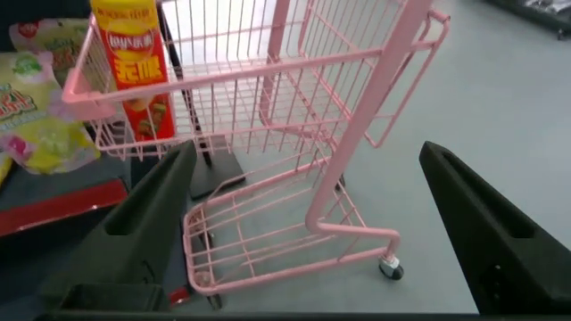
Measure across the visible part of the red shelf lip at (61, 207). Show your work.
Actual span ≈ 4.1 cm
Edges: (58, 196), (64, 217)
Span in pixels = √((64 − 58)² + (217 − 196)²) = 22 px
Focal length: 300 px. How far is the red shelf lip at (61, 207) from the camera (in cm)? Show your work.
Depth = focal length × actual span / span in pixels = 300 × 4.1 / 22 = 55.9 cm
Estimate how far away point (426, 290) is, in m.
0.921
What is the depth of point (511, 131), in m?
1.408
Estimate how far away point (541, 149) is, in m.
1.333
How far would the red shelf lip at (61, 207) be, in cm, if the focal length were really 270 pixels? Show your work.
Depth = focal length × actual span / span in pixels = 270 × 4.1 / 22 = 50.3 cm
